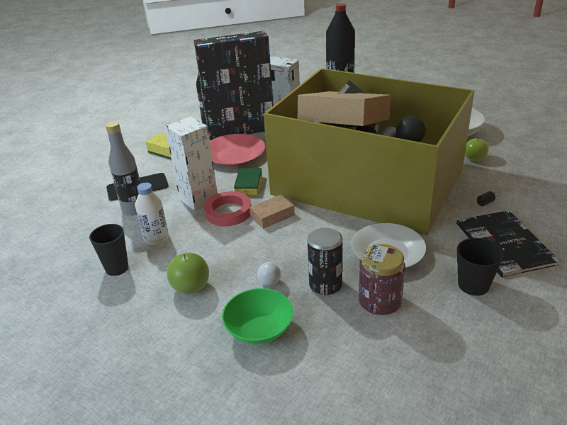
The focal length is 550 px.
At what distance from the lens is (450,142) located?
1186 mm

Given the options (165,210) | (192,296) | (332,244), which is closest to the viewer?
(332,244)

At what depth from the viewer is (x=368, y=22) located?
2.48 meters

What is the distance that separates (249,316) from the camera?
1037 millimetres

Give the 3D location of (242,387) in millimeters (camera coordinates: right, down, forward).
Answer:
(-69, 289, 915)

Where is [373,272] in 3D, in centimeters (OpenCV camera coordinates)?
(15.9, 10.5, 97.1)

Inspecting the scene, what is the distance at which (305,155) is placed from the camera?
1.26 metres

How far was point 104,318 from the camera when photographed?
106.2 cm

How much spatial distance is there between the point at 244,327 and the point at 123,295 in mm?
271

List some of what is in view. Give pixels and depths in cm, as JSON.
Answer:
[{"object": "cup", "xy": [110, 250], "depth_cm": 111.3}, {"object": "sponge", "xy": [248, 180], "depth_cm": 138.9}, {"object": "plug", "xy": [486, 198], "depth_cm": 127.6}, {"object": "plate", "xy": [236, 149], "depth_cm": 157.6}]

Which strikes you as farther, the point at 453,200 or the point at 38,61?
the point at 38,61

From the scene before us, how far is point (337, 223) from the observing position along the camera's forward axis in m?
1.27

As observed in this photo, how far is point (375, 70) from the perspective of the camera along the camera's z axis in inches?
79.16

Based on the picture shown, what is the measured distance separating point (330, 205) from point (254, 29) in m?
1.46

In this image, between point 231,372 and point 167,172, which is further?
point 167,172

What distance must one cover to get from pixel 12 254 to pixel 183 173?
423mm

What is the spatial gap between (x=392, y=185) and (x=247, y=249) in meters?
0.34

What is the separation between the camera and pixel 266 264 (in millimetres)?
1092
